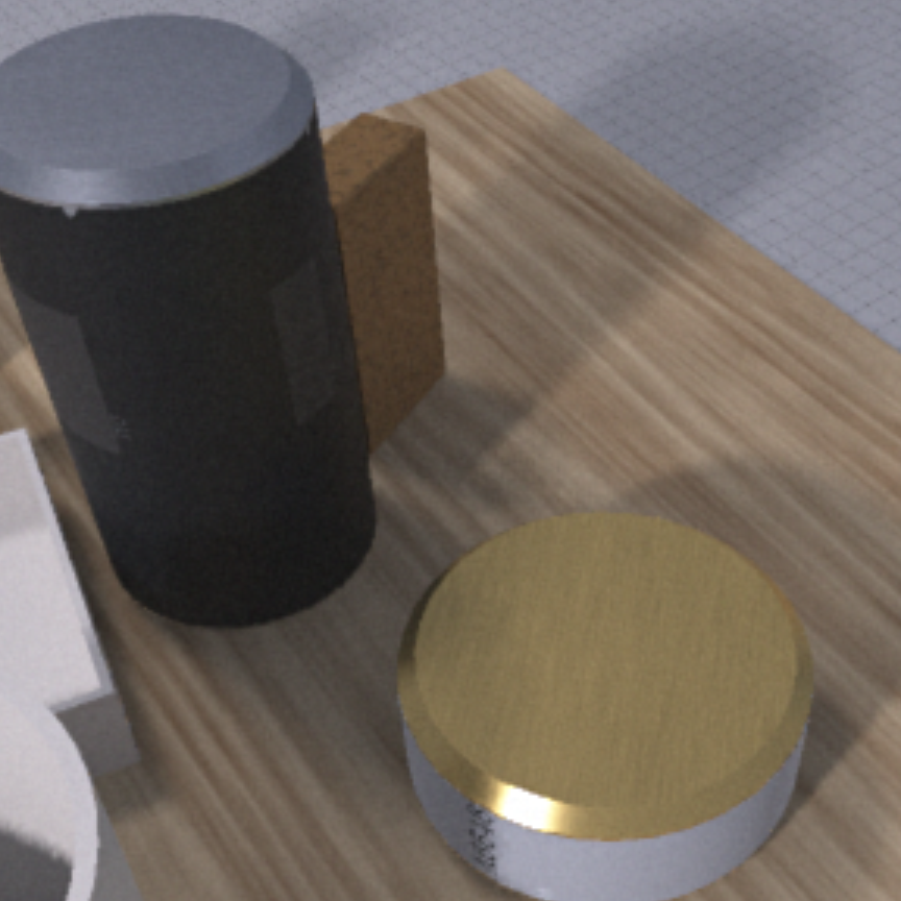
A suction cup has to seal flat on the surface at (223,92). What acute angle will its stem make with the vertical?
~0°.

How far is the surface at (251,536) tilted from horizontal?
~90°.

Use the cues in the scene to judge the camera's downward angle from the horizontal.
~42°.

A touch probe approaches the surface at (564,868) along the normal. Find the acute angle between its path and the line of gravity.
~90°.

